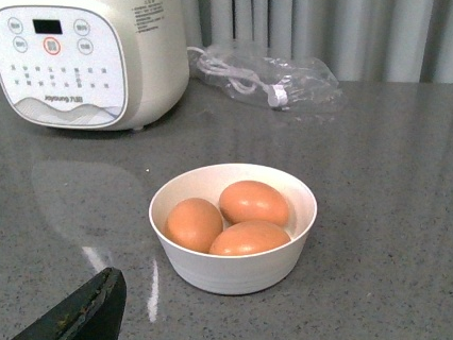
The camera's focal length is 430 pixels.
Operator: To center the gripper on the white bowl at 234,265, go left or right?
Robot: left
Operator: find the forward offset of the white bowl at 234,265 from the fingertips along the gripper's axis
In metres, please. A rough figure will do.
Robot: 0.13
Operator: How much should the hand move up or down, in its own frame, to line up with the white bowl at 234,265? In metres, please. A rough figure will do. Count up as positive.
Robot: -0.10
